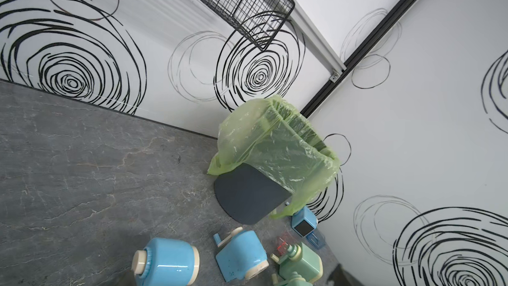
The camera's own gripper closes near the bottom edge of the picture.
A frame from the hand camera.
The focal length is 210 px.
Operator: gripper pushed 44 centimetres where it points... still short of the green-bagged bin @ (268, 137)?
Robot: No.
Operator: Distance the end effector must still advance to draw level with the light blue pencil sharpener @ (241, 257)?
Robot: Approx. 0.19 metres.
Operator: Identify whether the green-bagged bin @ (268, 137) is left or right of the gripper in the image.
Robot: Right.
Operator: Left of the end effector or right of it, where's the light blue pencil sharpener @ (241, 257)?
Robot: Right.
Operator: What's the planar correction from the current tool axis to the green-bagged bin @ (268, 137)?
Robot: Right: 0.07 metres; down: 0.06 metres.
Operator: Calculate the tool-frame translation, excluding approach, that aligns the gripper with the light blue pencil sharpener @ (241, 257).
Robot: Right: 0.02 metres; down: 0.22 metres.
